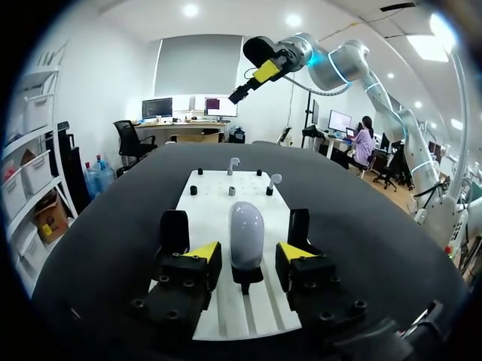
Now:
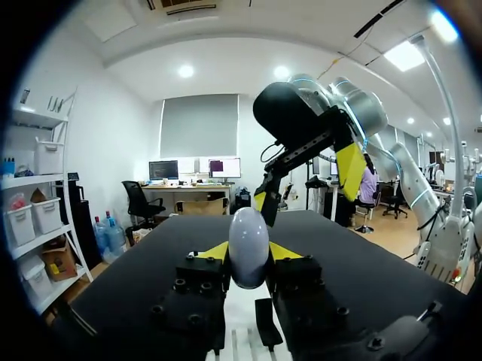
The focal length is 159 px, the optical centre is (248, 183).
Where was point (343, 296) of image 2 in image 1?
[362, 227]
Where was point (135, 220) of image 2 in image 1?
[126, 161]
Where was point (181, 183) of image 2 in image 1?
[174, 120]
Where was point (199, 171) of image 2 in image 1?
[194, 109]
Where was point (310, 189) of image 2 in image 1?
[306, 138]
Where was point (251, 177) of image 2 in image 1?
[248, 117]
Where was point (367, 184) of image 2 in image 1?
[364, 146]
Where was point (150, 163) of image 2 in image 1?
[143, 102]
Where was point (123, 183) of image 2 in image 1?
[115, 124]
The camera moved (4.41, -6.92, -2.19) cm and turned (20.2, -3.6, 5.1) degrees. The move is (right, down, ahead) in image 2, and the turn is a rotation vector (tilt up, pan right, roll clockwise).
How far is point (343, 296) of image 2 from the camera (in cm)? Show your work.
Same point in image 1: (362, 227)
Lens distortion: too large to triangulate
Depth by eye ≈ 17.3 cm
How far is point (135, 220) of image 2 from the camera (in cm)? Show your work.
Same point in image 1: (126, 161)
Lens distortion: too large to triangulate
Depth by eye ≈ 216.2 cm
